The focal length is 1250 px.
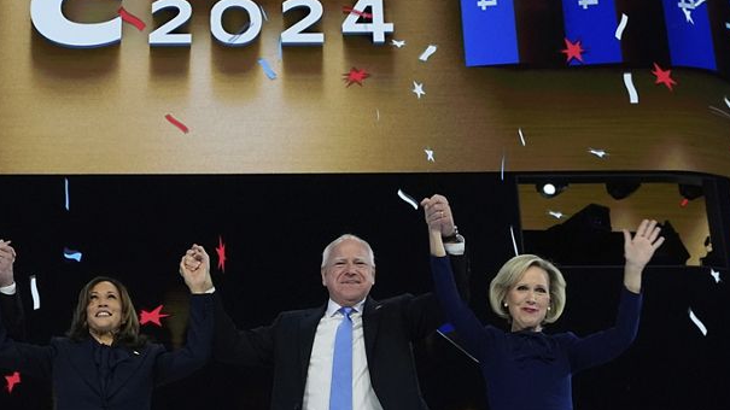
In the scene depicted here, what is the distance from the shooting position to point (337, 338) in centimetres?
350

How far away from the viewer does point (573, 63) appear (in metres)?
6.23

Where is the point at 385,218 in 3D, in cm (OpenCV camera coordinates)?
(9, 6, 590)

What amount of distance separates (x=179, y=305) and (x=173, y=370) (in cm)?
227

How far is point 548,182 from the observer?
6.17 m

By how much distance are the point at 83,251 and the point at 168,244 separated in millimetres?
393

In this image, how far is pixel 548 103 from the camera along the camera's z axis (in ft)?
20.4

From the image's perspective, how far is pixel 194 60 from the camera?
616cm

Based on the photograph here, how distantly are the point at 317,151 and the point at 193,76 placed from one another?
2.38ft

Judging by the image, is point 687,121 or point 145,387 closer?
point 145,387

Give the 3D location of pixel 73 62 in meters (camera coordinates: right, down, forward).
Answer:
(-1.44, -0.71, 6.09)

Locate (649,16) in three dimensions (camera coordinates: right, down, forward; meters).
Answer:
(1.36, -0.91, 6.32)

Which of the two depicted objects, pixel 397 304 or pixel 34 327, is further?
pixel 34 327

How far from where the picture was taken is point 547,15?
20.7ft

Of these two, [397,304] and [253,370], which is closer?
[397,304]

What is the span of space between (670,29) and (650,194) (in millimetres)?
882

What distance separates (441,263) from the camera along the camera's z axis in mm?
3354

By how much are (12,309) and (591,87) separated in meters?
3.53

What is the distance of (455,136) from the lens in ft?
20.1

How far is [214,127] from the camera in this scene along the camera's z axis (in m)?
6.04

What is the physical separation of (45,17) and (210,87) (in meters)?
0.90
